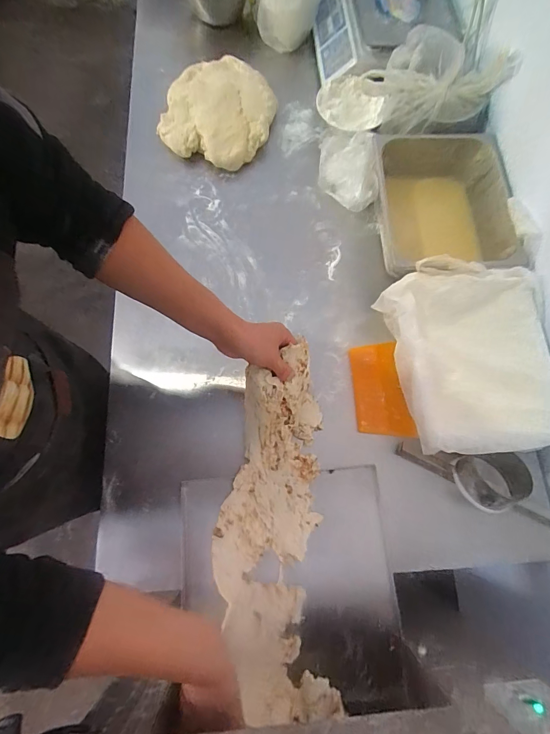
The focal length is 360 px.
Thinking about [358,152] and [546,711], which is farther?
[358,152]

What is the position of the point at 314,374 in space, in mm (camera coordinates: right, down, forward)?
(79, 15, 719)

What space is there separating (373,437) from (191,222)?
0.62 meters

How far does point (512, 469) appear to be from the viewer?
2.072ft

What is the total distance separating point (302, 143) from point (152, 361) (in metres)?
0.65

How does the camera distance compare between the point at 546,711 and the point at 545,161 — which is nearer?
the point at 546,711

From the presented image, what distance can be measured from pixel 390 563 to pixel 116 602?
1.397 ft

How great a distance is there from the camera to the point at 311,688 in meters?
0.52

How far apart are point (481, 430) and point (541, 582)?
369 mm

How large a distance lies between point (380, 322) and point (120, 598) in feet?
2.06

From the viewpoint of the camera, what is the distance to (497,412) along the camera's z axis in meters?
0.61

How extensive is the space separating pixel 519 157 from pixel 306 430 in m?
0.68

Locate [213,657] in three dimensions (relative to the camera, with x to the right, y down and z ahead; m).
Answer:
(-0.076, 0.358, 0.446)

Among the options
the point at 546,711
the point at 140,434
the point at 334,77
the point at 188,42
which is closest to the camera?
the point at 546,711

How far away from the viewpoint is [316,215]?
2.751 feet

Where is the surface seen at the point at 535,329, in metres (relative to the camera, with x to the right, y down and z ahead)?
(0.469, -0.068, 0.653)

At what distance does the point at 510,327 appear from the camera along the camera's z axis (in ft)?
2.16

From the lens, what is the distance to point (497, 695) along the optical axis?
0.41 metres

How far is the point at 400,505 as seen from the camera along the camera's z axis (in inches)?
25.46

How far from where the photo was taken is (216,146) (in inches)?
34.34

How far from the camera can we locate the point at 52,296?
156.8 cm

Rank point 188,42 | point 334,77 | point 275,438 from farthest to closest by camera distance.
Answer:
point 188,42 → point 334,77 → point 275,438

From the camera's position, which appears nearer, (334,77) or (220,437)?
(220,437)
